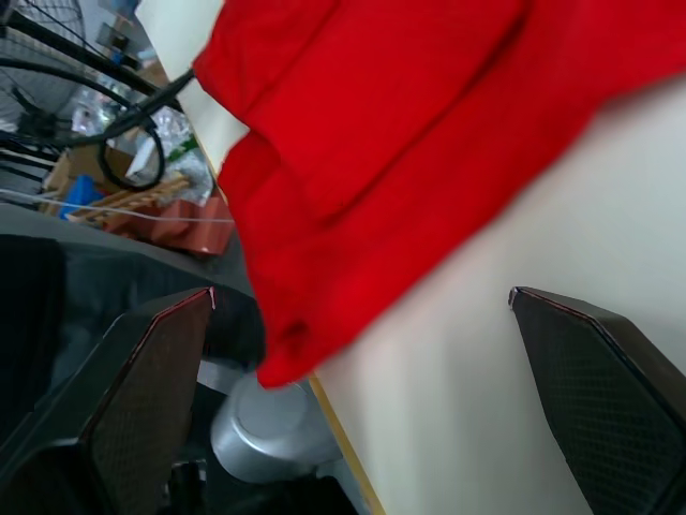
Find the depth of the spot at [402, 367]. Measure in centimeters.
12.1 centimetres
Find the depth of the spot at [543, 447]. Measure in centimeters.
8.7 centimetres
Find the depth of the spot at [502, 16]. Measure in centimeters.
11.3 centimetres
Find the depth of the spot at [440, 76]. Measure in centimeters.
12.1 centimetres
